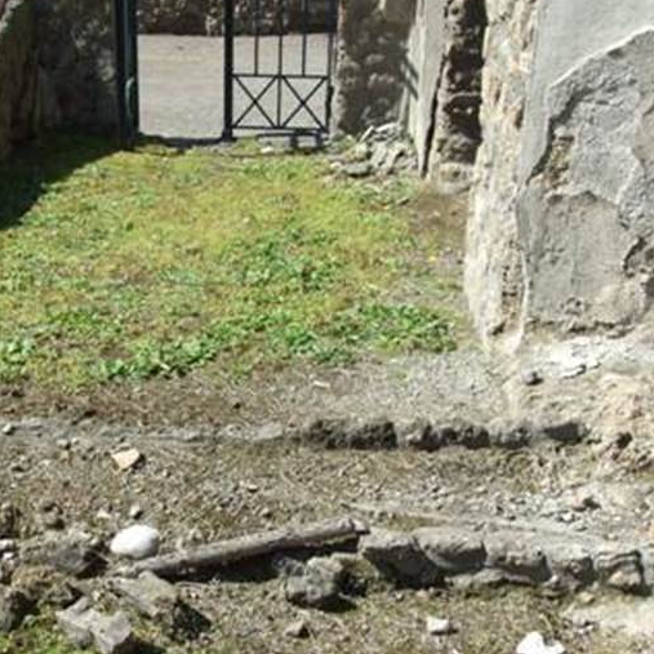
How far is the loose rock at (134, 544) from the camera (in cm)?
409.4
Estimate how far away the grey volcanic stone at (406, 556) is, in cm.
398.0
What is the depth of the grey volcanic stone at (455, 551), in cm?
397.3
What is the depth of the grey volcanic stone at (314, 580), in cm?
388.3
